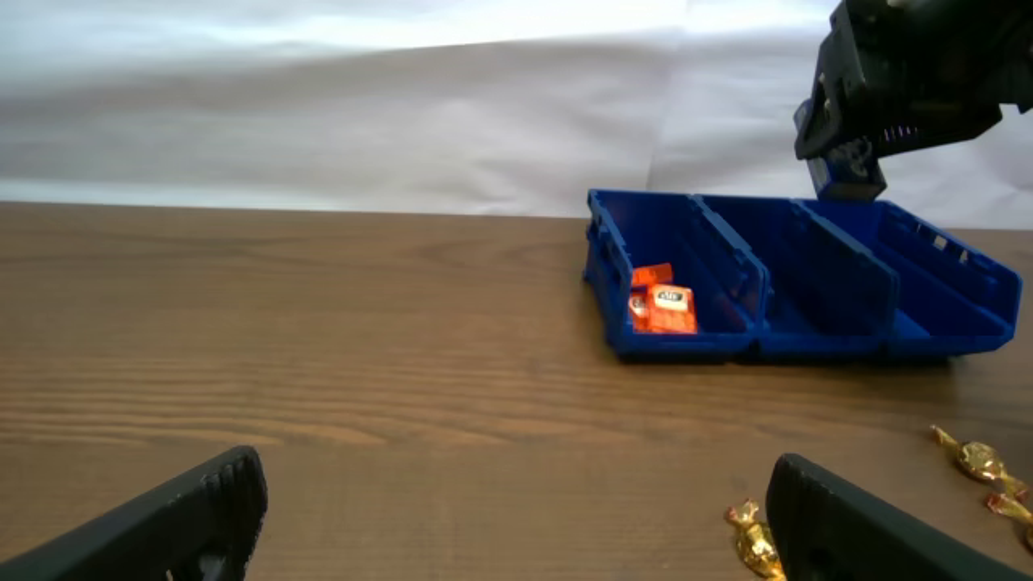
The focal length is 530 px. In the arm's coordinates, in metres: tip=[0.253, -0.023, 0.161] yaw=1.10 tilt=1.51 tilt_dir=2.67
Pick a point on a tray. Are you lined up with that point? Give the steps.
Tray: pixel (823, 315)
Spot straight below the gripper: below the image
Error right in the image ≈ 0.258 m
Error up in the image ≈ 0.321 m
Image right, in the arm's axes = (cos(yaw), sin(yaw)) = (cos(1.10), sin(1.10)) = (0.454, 0.891)
Image up, in the arm's axes = (-sin(yaw), cos(yaw)) = (-0.891, 0.454)
Move = error right × image right + error up × image up = 0.258 × (0.454, 0.891) + 0.321 × (-0.891, 0.454) = (-0.169, 0.376) m
Goal = tip + move = (0.253, -0.023) + (-0.169, 0.376) = (0.084, 0.353) m
Distance to move = √((-0.169)² + 0.376²) = 0.412 m
Lined up (within 0.02 m)? 0.412 ≥ 0.02, so no
